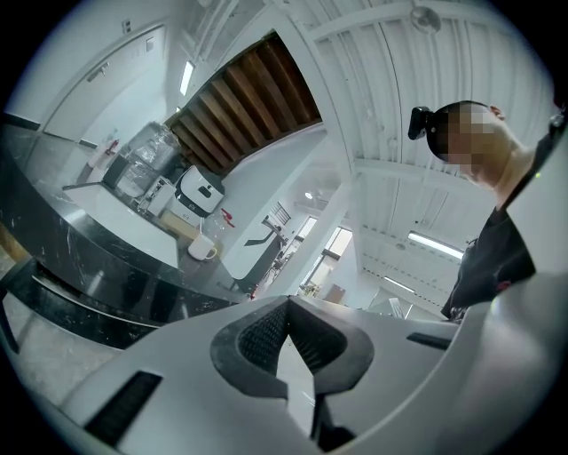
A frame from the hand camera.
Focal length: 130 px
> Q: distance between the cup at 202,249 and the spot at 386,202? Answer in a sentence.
I get 272 centimetres.
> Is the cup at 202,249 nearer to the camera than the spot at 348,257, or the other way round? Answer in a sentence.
The cup at 202,249 is closest.
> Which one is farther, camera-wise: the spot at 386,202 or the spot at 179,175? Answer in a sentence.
The spot at 386,202 is the more distant one.
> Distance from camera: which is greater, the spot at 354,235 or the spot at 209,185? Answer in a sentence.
The farther one is the spot at 354,235.
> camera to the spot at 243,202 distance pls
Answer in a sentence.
Its depth is about 147 centimetres.
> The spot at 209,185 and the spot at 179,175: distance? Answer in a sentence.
My estimate is 96 centimetres.
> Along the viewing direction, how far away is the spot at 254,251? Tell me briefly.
Approximately 161 centimetres.
